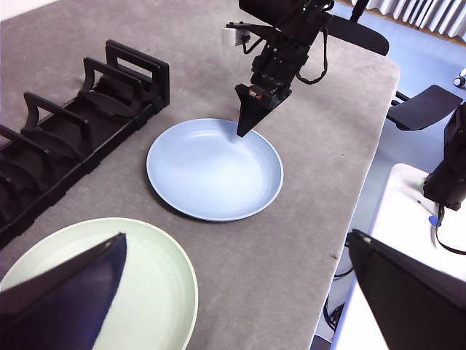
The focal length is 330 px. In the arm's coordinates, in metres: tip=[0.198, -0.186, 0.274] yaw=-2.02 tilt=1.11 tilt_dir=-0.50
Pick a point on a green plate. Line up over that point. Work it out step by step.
Green plate: pixel (153, 311)
Where the gripper would land: below the image
Gap right in the image ≈ -0.067 m
Gap up in the image ≈ 0.067 m
Image right, in the arm's axes = (cos(yaw), sin(yaw)) = (cos(-2.02), sin(-2.02)) = (-0.434, -0.901)
Image up, in the arm's axes = (-sin(yaw), cos(yaw)) = (0.901, -0.434)
Move = gap right × image right + gap up × image up = -0.067 × (-0.434, -0.901) + 0.067 × (0.901, -0.434) = (0.089, 0.031) m
Target = tip + move = (0.198, -0.186) + (0.089, 0.031) = (0.287, -0.155) m
Distance to move = √(0.089² + 0.031²) = 0.094 m
Lined up before the move (within 0.02 m)? 0.094 ≥ 0.02, so no
